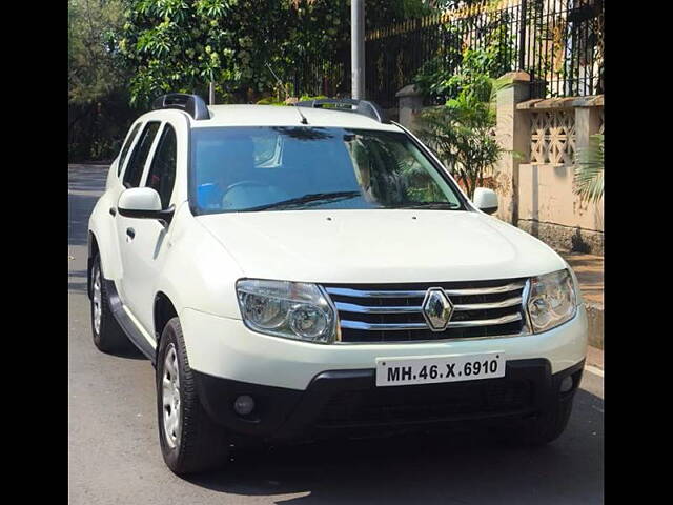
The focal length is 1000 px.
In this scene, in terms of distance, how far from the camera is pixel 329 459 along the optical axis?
191 inches

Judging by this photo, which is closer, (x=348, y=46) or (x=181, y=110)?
(x=181, y=110)

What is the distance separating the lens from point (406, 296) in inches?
167

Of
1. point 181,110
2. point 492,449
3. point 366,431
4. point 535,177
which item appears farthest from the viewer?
point 535,177

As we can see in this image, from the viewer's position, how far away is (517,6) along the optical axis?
12742 millimetres

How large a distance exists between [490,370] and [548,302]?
504 millimetres

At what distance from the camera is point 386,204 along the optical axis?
17.9 feet

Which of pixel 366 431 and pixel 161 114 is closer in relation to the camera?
pixel 366 431

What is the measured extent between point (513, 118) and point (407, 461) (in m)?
8.28

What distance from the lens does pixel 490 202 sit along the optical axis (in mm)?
5676

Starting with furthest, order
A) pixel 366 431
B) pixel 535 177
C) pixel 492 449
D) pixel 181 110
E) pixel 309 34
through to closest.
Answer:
pixel 309 34 → pixel 535 177 → pixel 181 110 → pixel 492 449 → pixel 366 431

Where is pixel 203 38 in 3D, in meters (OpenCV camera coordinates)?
(-2.26, -3.64, 16.97)

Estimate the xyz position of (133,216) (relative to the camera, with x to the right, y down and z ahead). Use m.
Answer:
(-1.06, -0.19, 5.18)

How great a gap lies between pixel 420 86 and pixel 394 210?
10.1 m

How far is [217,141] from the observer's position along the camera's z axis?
5.55 meters

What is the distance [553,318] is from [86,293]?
6178 millimetres

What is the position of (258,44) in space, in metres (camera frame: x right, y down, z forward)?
(-1.38, -3.66, 17.58)

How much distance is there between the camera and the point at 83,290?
9.82 metres

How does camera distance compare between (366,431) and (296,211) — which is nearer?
(366,431)

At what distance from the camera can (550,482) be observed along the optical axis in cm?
462

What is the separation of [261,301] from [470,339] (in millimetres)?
909

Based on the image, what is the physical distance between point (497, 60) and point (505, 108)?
0.97 m

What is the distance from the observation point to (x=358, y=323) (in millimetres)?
4172
